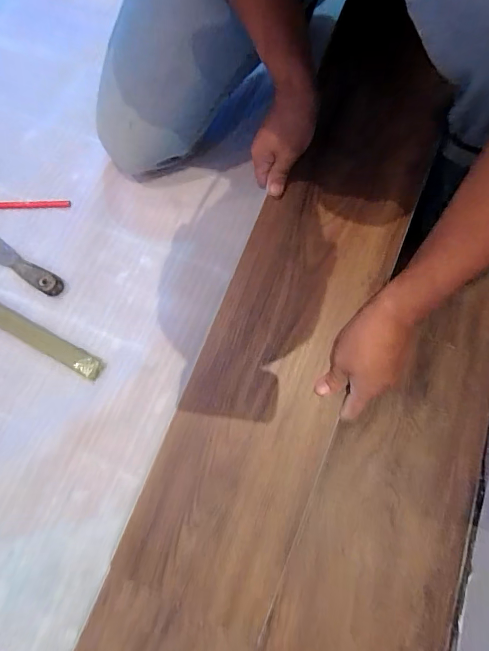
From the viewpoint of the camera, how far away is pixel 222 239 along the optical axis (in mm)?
573

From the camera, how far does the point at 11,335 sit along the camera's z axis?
531 millimetres

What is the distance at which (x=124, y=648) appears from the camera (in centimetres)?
42.7

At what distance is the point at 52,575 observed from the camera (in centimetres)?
44.7

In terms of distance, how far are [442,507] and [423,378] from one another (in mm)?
150

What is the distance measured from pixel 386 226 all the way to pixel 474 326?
190 mm

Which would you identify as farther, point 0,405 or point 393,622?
point 0,405

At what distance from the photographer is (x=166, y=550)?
45.0 centimetres

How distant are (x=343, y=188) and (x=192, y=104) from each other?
23.0 cm

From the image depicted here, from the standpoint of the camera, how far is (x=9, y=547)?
45.0 cm

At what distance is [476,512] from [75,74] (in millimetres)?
893

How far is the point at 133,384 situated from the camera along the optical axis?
508 millimetres

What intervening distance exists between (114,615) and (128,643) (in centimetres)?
3.0

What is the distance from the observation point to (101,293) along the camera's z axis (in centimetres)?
55.1

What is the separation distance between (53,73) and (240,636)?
0.885 metres

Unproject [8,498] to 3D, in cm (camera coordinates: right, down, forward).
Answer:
(-28.4, 20.5, 46.0)

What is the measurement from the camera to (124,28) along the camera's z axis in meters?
0.452

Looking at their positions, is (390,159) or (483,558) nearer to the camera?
(483,558)

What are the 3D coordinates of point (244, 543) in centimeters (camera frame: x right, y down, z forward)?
(-0.2, 24.3, 44.6)

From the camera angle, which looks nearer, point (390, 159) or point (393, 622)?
point (393, 622)

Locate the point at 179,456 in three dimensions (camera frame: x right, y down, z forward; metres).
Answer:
(-0.078, 0.154, 0.462)
